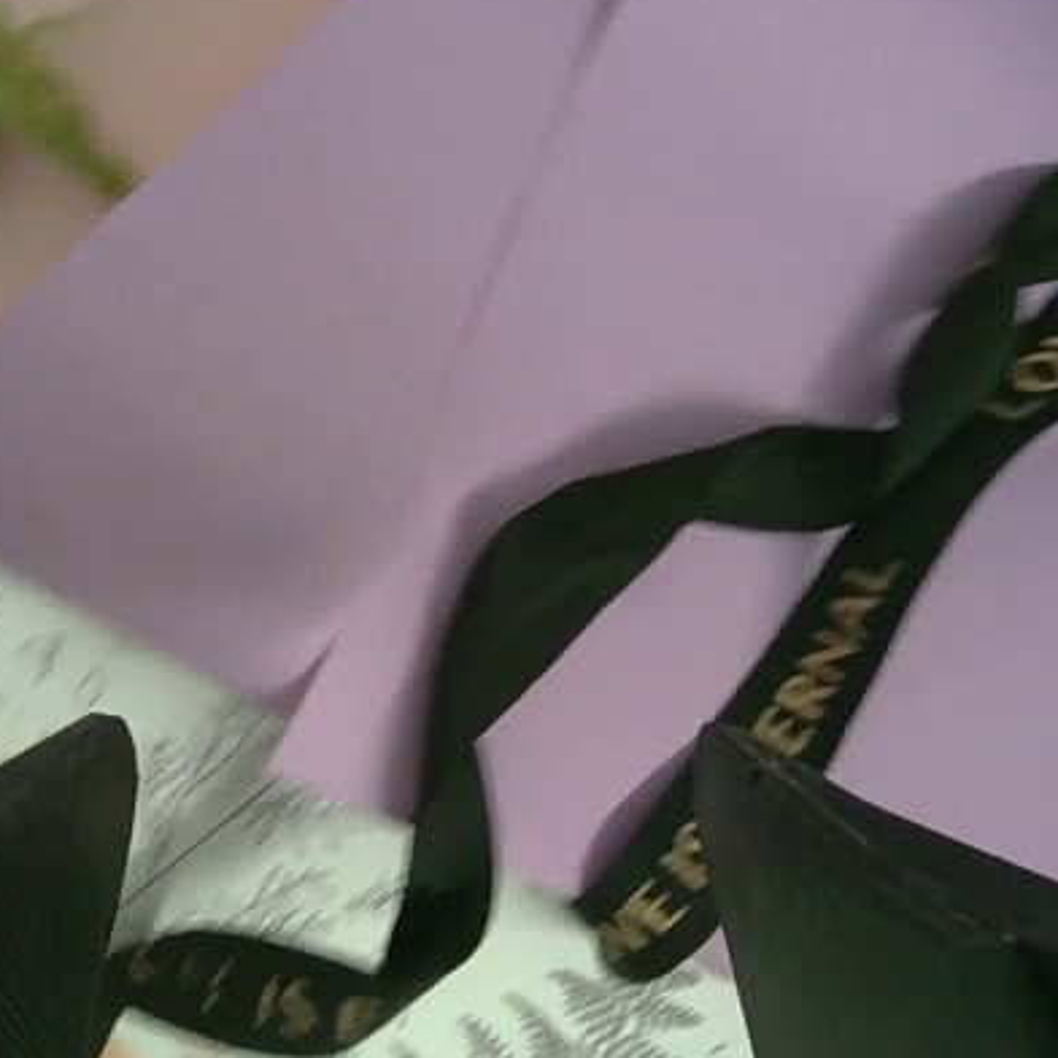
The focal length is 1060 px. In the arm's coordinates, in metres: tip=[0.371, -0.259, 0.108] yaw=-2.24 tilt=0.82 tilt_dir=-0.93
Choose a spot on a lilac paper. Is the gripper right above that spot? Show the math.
Lilac paper: at (800, 141)
Going straight down, the gripper lands at: (342, 687)
Gap right in the picture ~ 0.103 m
Gap up in the picture ~ 0.112 m
Picture right, in the arm's axes = (cos(yaw), sin(yaw)) = (cos(-2.24), sin(-2.24)) = (-0.620, -0.784)
Picture up, in the arm's axes = (-sin(yaw), cos(yaw)) = (0.784, -0.620)
Move = gap right * picture right + gap up * picture up = 0.103 * (-0.620, -0.784) + 0.112 * (0.784, -0.620) = (0.024, -0.150) m
New position = tip + move = (0.371, -0.259) + (0.024, -0.150) = (0.395, -0.409) m
Length of the move = sqrt(0.024**2 + (-0.150)**2) = 0.152 m
Lined up (within 0.02 m)? 0.152 >= 0.02, so no
